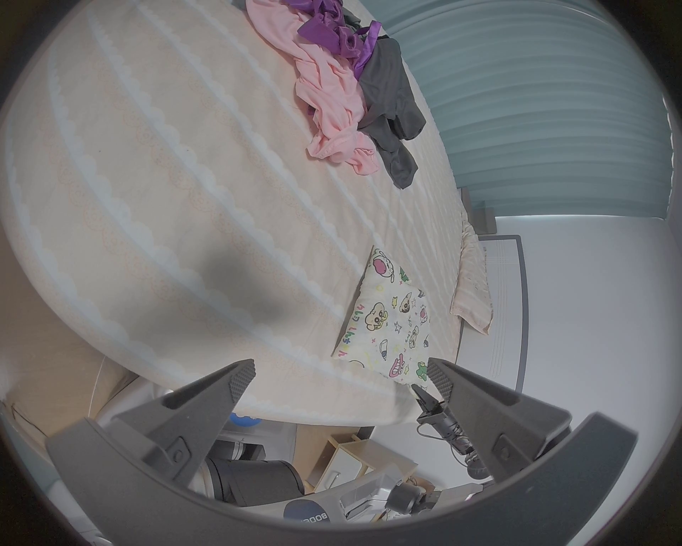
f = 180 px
Input: depth of the point at (185, 338)
Give it in meters.
Output: 0.125 m.
Input: Where along the depth axis is the point at (387, 303), counting from the camera, in meters?
Output: 0.286 m.
Input: distance camera the point at (327, 136)
Give it in meters.
Output: 0.206 m.
Input: Determine whether the point at (367, 360) is positioned farther from the camera than the point at (454, 311).
Output: No.
Input: Distance of the point at (314, 318) from the lens, in meters?
Output: 0.229 m.
Input: How far back from the lens is the point at (474, 364), in meters?
Output: 0.874 m.
